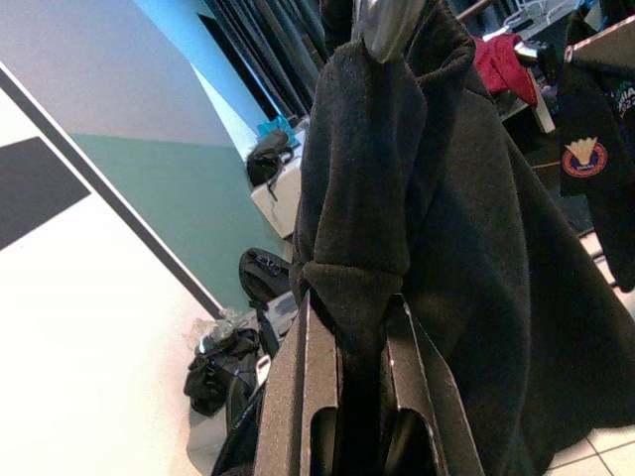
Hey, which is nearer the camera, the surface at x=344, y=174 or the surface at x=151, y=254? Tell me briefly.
The surface at x=344, y=174 is the nearer one.
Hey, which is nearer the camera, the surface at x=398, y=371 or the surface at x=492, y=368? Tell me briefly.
The surface at x=398, y=371 is the nearer one.
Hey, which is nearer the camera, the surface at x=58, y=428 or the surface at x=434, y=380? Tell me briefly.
The surface at x=434, y=380 is the nearer one.
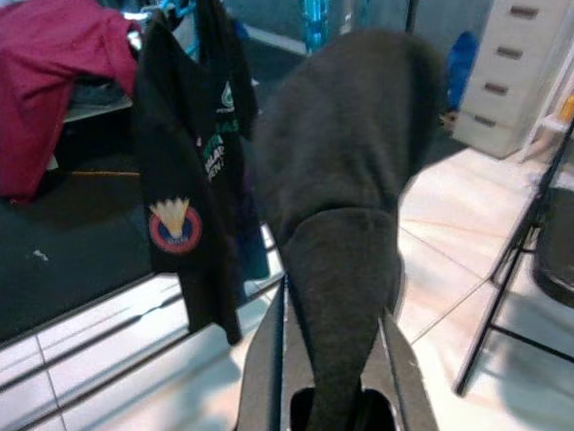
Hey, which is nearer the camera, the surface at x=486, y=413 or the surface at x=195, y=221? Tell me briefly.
The surface at x=195, y=221 is the nearer one.
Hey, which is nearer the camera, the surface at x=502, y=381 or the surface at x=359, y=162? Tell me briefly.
The surface at x=359, y=162 is the nearer one.
